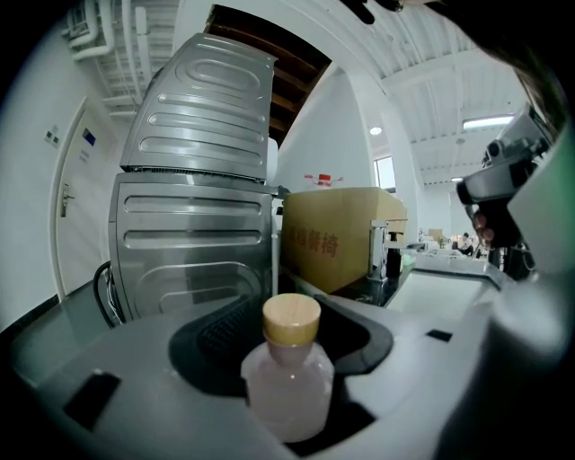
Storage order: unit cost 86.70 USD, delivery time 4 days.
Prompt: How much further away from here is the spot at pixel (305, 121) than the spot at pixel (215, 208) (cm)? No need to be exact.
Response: 102cm

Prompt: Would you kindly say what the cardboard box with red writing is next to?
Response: It is next to the stacked grey metal units with ribbed panels.

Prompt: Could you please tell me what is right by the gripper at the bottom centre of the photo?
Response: A small translucent bottle with a round wooden-looking cap is right by the gripper.

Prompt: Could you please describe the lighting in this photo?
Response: Bright indoor lighting

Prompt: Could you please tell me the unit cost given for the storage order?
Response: 86.70 USD

